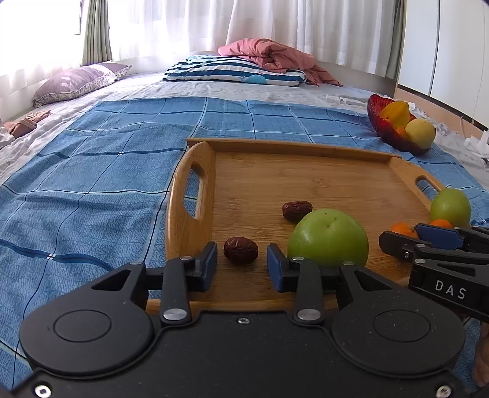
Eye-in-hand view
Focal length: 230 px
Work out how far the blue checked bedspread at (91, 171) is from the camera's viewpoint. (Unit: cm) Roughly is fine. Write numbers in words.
Twenty-seven centimetres
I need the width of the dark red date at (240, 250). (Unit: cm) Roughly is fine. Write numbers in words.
Three centimetres
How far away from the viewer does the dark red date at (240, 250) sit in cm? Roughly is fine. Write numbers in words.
Sixteen centimetres
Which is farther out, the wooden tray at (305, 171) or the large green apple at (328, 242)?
The wooden tray
